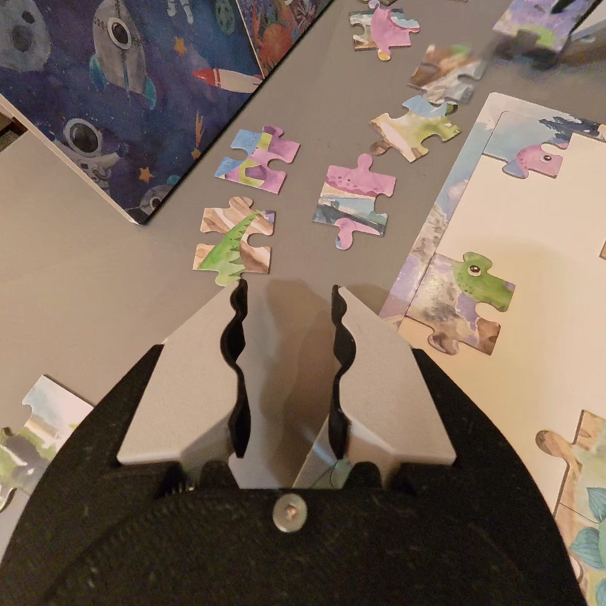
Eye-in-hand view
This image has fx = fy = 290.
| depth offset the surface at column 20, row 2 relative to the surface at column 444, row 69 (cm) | -12 |
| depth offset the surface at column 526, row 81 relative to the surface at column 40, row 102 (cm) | 10 |
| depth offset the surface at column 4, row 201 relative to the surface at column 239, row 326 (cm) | 9 |
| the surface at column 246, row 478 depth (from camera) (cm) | 14 |
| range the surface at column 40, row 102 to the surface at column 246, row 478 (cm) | 20 |
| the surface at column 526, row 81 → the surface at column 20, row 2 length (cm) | 30 |
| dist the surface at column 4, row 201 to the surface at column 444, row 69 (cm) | 33 |
